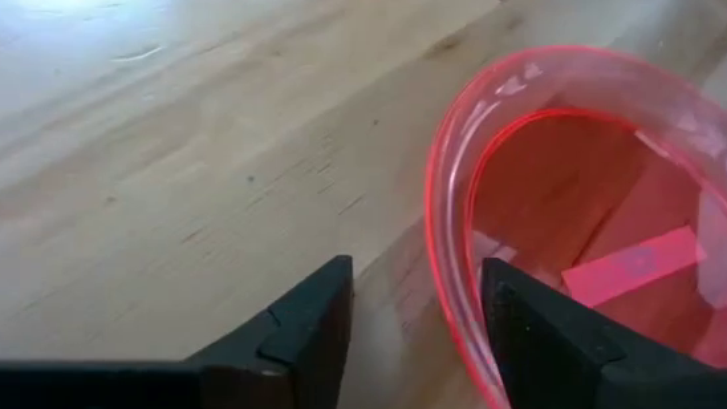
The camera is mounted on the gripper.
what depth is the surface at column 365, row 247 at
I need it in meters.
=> 0.118 meters
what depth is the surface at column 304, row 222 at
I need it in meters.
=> 0.116 meters
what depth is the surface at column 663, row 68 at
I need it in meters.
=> 0.189 meters
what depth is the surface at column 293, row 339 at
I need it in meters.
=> 0.065 meters
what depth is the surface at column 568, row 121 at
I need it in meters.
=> 0.158 meters
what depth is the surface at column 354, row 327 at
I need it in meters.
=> 0.108 meters
